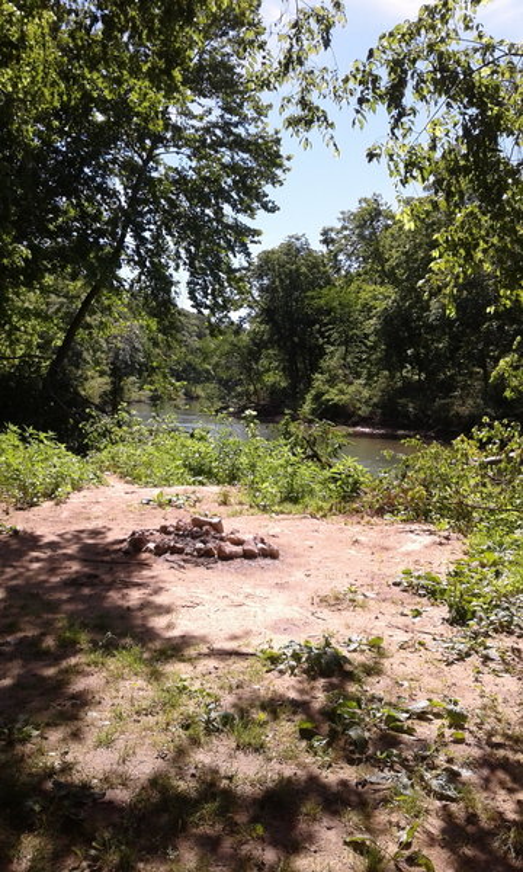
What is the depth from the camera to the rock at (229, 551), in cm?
638.3
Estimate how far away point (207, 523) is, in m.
6.95
